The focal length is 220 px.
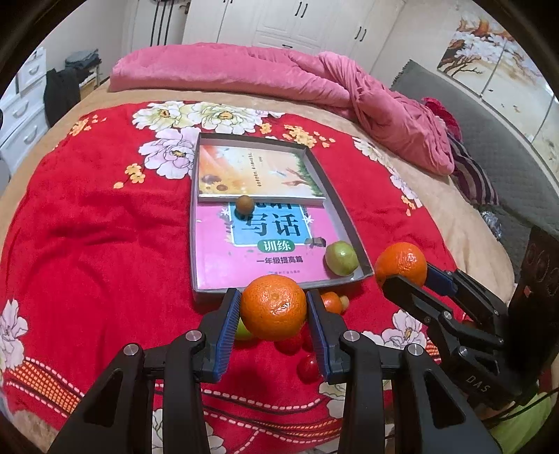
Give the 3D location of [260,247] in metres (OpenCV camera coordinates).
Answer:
(-0.018, 0.011, 0.273)

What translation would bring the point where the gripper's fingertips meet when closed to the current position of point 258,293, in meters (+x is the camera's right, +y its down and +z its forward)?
(-0.008, -0.007, -0.023)

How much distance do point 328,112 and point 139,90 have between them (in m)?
0.69

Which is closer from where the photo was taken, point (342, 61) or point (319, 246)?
point (319, 246)

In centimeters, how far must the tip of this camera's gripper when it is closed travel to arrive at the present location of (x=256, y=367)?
11.8

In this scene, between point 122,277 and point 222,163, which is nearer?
point 122,277

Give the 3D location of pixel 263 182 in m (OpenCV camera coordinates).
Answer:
(-0.018, -0.091, 0.336)

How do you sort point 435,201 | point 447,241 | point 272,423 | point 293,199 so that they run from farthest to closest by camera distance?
point 435,201
point 447,241
point 293,199
point 272,423

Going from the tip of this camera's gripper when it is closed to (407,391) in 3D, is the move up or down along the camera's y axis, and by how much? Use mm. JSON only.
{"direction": "down", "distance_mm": 17}

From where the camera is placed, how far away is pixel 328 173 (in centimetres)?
41.9

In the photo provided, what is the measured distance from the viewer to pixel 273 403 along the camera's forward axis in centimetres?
17.5

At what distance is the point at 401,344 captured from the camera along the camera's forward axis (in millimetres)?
243

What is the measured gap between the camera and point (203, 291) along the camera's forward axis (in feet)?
0.62

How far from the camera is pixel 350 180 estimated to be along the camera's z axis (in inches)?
16.75

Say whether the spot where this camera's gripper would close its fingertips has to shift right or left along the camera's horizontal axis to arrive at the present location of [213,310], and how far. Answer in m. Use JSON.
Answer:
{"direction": "left", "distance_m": 0.065}

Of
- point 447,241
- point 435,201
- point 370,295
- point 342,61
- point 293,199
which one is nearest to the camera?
point 370,295

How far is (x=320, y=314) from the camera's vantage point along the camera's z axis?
93mm

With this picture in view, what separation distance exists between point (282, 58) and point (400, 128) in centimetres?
75.2

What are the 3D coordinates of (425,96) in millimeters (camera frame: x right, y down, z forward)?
(1339, -1267, 1246)

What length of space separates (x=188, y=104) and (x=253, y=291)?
0.51m

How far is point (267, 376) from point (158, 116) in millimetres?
513

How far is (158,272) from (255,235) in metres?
0.13

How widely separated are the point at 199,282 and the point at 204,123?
355 millimetres

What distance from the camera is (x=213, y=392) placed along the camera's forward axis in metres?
0.16

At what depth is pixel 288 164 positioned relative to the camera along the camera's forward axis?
15.36 inches

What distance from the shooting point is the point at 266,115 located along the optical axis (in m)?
0.49
